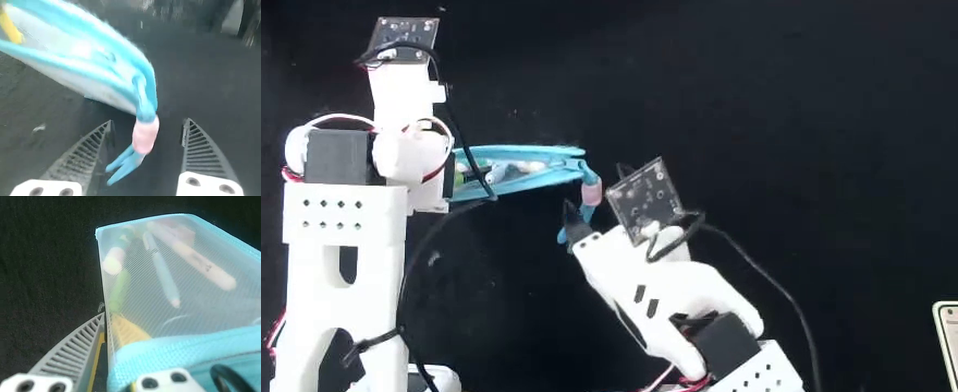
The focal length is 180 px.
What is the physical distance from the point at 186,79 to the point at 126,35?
0.15 metres

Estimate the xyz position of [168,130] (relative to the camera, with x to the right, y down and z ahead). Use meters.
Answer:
(0.055, 0.048, 0.257)

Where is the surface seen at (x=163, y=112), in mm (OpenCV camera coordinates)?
(52, 24, 275)

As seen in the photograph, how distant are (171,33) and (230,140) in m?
0.24

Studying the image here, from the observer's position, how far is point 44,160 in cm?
23.2

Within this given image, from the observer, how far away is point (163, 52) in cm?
34.9

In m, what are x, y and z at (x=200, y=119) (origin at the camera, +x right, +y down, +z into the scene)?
(0.104, 0.034, 0.267)

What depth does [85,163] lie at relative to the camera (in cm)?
8.9

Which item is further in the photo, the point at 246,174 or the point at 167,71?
the point at 167,71

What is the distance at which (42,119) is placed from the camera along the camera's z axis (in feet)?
0.87

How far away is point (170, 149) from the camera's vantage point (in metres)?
0.24

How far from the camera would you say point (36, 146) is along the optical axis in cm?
24.2

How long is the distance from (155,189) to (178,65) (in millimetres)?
207

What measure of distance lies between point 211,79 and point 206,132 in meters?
0.10

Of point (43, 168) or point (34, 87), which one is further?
point (34, 87)

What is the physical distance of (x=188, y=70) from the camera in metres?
0.32

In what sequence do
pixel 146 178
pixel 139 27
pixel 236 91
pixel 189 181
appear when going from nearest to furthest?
pixel 189 181 < pixel 146 178 < pixel 236 91 < pixel 139 27

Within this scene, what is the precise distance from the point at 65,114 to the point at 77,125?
0.03 m

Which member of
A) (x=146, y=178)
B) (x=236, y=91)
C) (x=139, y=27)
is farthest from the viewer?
(x=139, y=27)

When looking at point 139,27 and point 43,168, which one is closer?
point 43,168

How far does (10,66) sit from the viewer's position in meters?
0.33

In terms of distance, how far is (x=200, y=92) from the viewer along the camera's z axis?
295 mm

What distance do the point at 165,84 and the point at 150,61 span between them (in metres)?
0.06
